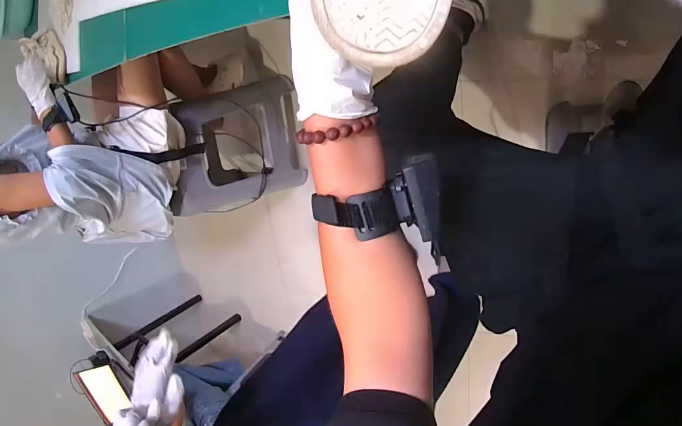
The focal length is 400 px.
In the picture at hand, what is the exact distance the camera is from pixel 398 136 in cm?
56.8

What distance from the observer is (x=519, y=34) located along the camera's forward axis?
831 mm

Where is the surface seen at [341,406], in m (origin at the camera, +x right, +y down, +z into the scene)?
(-0.006, 0.164, 0.312)

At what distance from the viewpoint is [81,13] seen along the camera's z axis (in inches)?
24.69

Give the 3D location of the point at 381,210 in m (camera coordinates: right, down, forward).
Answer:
(0.031, -0.002, 0.303)

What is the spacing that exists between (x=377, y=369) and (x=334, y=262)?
9.5cm

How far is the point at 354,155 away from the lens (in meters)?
0.295

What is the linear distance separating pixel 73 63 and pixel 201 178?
458 millimetres

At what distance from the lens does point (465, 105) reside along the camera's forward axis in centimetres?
96.9

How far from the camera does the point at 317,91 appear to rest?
0.275 m

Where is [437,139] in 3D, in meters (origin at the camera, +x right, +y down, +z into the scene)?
(0.132, -0.100, 0.527)

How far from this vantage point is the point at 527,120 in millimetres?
905

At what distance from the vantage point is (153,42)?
0.490m

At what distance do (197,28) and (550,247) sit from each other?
18.78 inches

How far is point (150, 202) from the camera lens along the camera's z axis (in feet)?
2.902

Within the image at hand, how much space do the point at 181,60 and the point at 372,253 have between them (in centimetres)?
97.2
